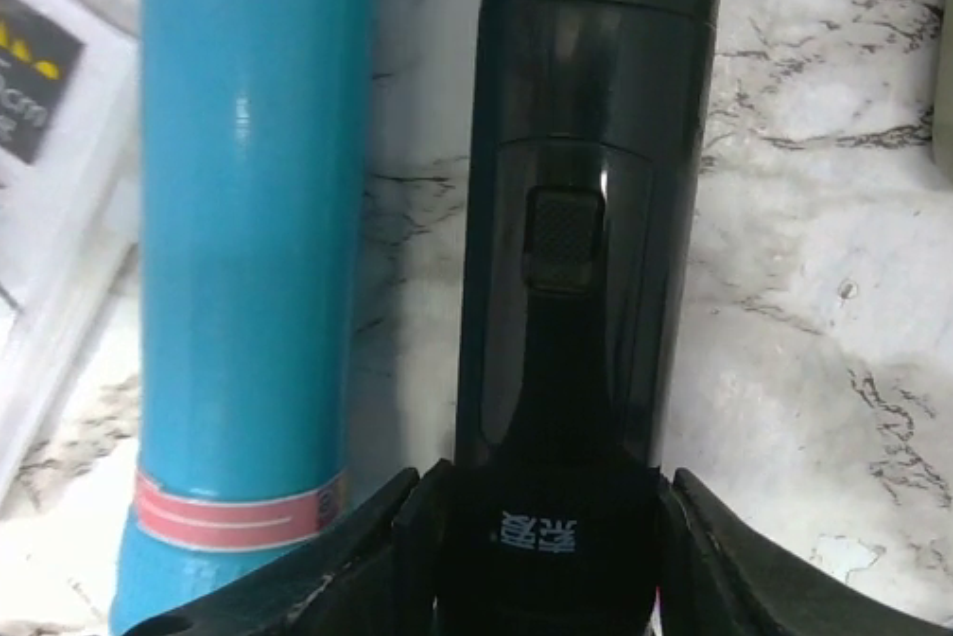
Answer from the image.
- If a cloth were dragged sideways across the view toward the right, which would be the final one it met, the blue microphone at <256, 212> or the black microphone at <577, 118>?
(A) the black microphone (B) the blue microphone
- (A)
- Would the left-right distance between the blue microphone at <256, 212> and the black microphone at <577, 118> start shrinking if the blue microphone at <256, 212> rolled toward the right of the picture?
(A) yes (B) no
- (A)
